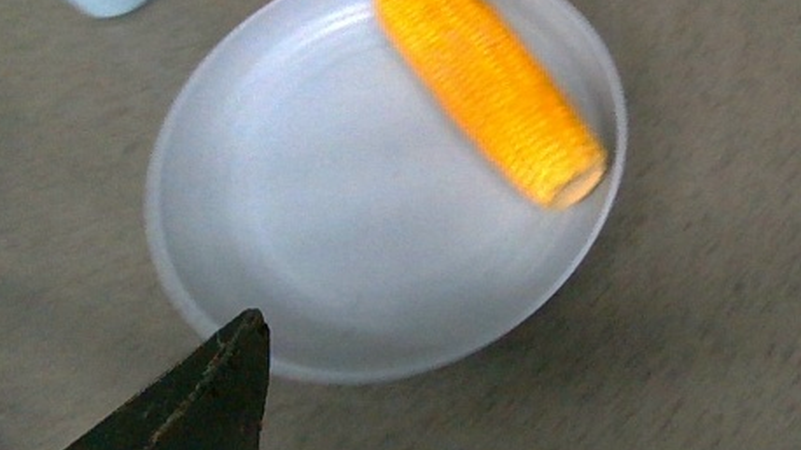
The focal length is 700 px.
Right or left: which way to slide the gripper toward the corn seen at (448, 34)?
Left

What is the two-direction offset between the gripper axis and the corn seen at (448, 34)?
Left by 3 cm / down by 4 cm

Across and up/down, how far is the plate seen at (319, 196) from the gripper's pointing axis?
Left by 10 cm / down by 11 cm

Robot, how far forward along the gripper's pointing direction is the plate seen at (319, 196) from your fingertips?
21 cm

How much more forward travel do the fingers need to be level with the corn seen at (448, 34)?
23 cm

